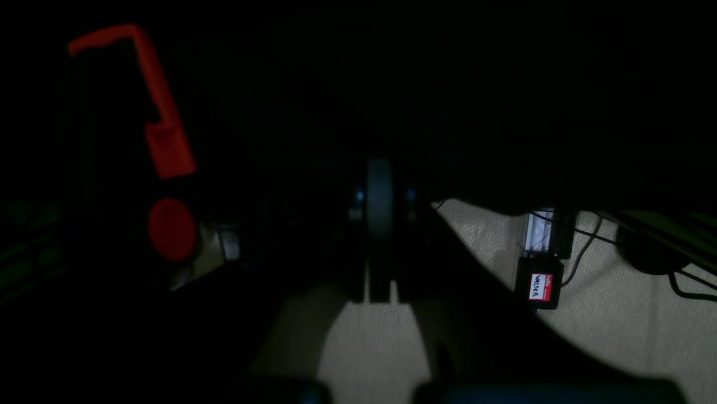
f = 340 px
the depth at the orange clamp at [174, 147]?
about 13.2 cm
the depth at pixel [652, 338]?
about 97.6 cm
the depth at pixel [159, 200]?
about 11.4 cm
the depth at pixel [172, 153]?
about 13.2 cm
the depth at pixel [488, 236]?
about 94.4 cm
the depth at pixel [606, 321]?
about 97.7 cm
